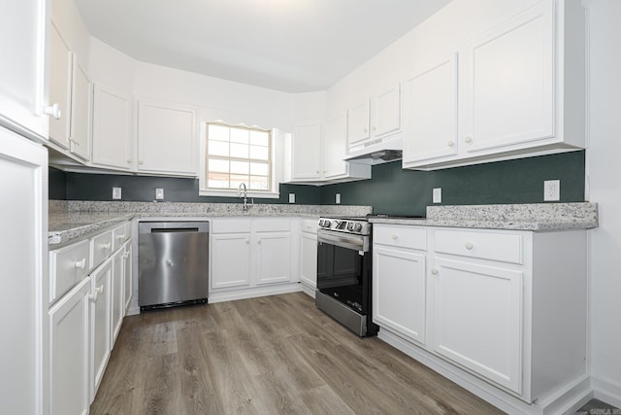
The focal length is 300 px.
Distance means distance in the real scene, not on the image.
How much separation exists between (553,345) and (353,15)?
2575mm

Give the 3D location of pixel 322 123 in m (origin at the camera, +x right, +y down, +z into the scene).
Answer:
(0.16, -1.08, 3.87)

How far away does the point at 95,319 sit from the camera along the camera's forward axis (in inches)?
56.4

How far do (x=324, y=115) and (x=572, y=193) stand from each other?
2.79 meters

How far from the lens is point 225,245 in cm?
328

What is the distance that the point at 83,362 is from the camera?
1267 millimetres

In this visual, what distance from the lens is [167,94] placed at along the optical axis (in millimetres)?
3348

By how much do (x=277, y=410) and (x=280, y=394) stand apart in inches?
5.4

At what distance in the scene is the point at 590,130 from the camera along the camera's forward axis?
1.69m

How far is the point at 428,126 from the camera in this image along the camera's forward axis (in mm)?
2295

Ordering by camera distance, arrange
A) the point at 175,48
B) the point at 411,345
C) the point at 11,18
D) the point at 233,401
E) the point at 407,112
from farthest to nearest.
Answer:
1. the point at 175,48
2. the point at 407,112
3. the point at 411,345
4. the point at 233,401
5. the point at 11,18

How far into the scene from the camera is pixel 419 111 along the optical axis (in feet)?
7.77

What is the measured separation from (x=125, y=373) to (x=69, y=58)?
7.39 feet

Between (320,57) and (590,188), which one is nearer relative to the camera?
(590,188)

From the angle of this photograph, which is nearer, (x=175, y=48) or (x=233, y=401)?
(x=233, y=401)

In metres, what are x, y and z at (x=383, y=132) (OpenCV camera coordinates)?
(0.69, -0.71, 2.83)

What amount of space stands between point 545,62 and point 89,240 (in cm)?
247

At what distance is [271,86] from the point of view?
3.81 meters

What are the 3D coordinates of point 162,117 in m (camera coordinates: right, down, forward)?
(-1.63, -0.99, 3.29)

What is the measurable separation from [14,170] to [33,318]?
1.29 ft

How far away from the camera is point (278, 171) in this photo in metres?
4.15

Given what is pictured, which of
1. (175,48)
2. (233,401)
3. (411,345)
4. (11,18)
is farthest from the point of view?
(175,48)
